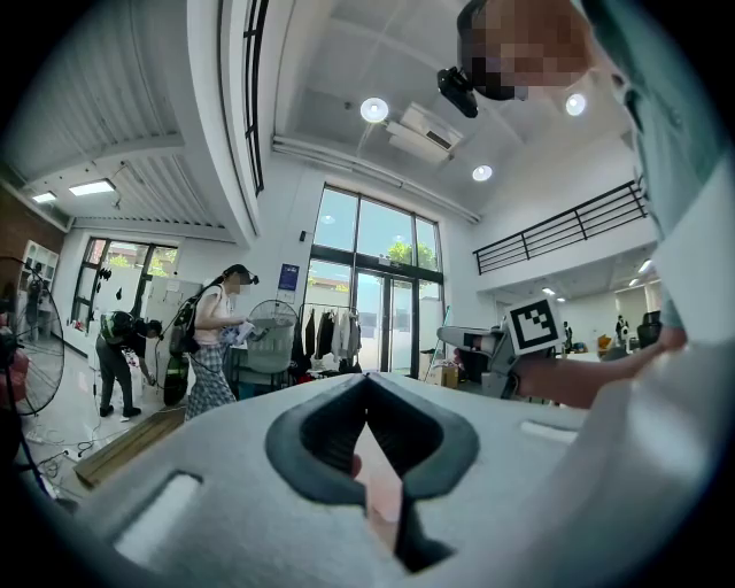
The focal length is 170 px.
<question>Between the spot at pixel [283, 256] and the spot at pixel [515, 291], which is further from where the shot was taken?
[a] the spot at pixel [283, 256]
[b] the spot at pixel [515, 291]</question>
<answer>b</answer>
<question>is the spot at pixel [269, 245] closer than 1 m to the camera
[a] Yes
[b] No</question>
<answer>b</answer>
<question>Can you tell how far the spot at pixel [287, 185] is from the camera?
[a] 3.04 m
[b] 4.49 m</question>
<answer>a</answer>
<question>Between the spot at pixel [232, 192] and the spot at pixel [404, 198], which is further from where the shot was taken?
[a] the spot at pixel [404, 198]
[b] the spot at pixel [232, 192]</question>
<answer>a</answer>
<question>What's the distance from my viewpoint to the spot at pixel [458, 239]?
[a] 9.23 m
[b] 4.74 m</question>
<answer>b</answer>
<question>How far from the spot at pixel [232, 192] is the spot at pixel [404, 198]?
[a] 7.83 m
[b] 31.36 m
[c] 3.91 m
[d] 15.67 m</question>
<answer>c</answer>
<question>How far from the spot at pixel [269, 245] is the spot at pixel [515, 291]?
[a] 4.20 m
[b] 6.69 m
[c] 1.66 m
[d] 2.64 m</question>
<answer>b</answer>
